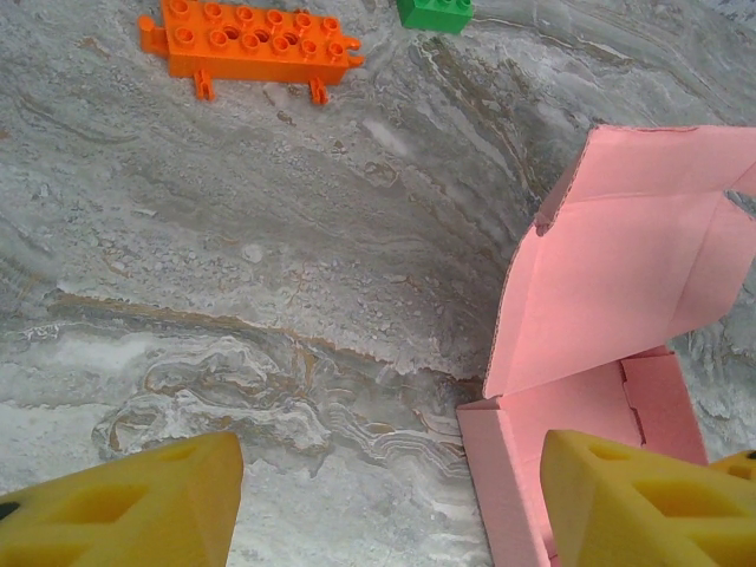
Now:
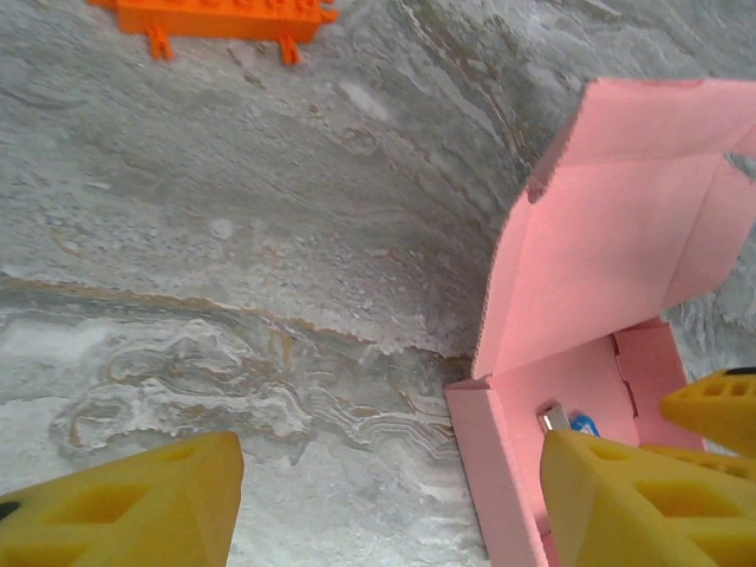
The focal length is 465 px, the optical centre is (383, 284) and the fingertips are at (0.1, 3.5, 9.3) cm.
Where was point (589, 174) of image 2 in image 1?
[594, 209]
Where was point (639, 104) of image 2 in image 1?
[639, 148]
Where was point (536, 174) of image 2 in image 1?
[543, 209]
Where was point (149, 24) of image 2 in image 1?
[195, 68]
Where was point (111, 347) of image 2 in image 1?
[150, 360]
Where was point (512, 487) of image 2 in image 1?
[520, 505]
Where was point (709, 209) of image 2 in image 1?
[711, 243]
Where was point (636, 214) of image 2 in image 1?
[640, 247]
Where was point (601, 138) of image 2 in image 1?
[605, 178]
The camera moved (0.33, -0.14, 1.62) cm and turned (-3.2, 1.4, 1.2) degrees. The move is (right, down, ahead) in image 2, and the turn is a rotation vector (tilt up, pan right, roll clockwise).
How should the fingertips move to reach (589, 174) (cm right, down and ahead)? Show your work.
In image 1: (594, 209)
Lens distortion: small
Without the rotation = (594, 209) rotated by (3.2, -1.4, -1.2) degrees = (581, 179)
Disparity in x = 581 - 589 = -8 px, too small to triangulate
Depth ≈ 19.3 cm
Right of the camera = (x - centre x) × depth / focal length = (589 - 383) × 19.3 / 465 = 8.6 cm
Down from the camera = (y - centre y) × depth / focal length = (174 - 284) × 19.3 / 465 = -4.6 cm
Offset = (right, down, depth) - fingertips = (8.6, -4.6, 19.3) - (0.1, 3.5, 9.3) = (8.5, -8.1, 10.0) cm
Between the fingers? no
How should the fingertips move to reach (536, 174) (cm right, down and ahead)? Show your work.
In image 1: (543, 209)
Lens distortion: small
Without the rotation = (543, 209) rotated by (3.2, -1.4, -1.2) degrees = (530, 180)
Disparity in x = 530 - 536 = -6 px, too small to triangulate
Depth ≈ 16.9 cm
Right of the camera = (x - centre x) × depth / focal length = (536 - 383) × 16.9 / 465 = 5.6 cm
Down from the camera = (y - centre y) × depth / focal length = (174 - 284) × 16.9 / 465 = -4.0 cm
Offset = (right, down, depth) - fingertips = (5.6, -4.0, 16.9) - (0.1, 3.5, 9.3) = (5.5, -7.5, 7.6) cm
Between the fingers? no
